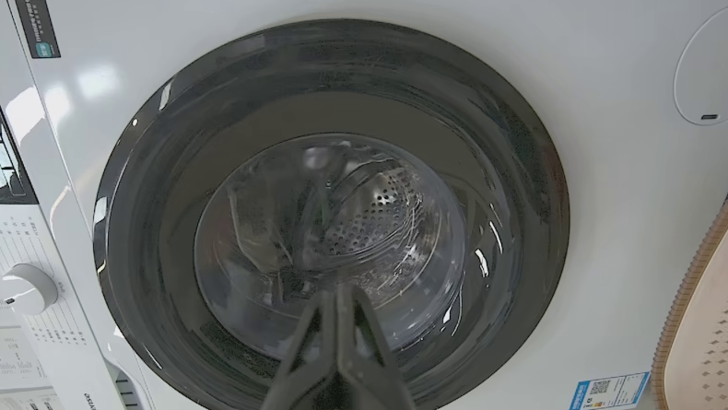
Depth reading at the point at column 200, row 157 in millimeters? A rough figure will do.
It's 415 millimetres away.
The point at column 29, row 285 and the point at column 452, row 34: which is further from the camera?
The point at column 29, row 285, it's more distant.
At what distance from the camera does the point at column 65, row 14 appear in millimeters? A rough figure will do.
The camera is 378 millimetres from the point at column 65, row 14.
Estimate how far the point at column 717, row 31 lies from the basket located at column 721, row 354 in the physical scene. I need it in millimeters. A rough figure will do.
Around 312 millimetres.
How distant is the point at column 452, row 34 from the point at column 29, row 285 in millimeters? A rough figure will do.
Approximately 513 millimetres.
